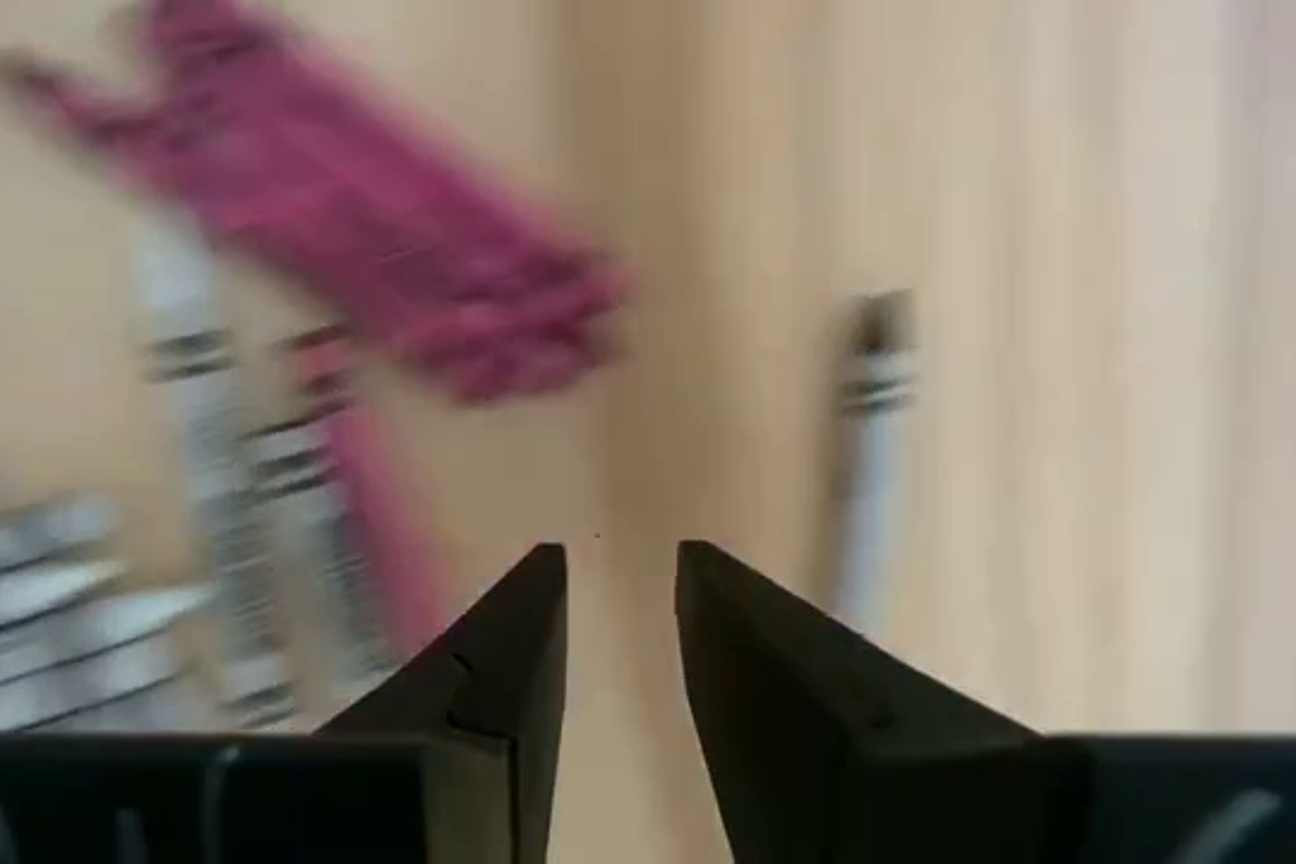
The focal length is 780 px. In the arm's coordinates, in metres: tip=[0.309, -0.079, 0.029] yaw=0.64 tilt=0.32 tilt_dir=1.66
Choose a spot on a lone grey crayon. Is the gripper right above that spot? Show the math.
Lone grey crayon: at (867, 457)
Where the gripper would land: (579, 518)
Error right in the picture ~ 0.059 m
Error up in the picture ~ 0.011 m
Picture right, in the arm's axes = (cos(yaw), sin(yaw)) = (cos(0.64), sin(0.64)) = (0.802, 0.597)
Picture up, in the arm's axes = (-sin(yaw), cos(yaw)) = (-0.597, 0.802)
Move = error right * picture right + error up * picture up = 0.059 * (0.802, 0.597) + 0.011 * (-0.597, 0.802) = (0.041, 0.044) m
Target = tip + move = (0.309, -0.079) + (0.041, 0.044) = (0.350, -0.035) m
Length of the move = sqrt(0.041**2 + 0.044**2) = 0.060 m
Lined up (within 0.02 m)? 0.060 >= 0.02, so no
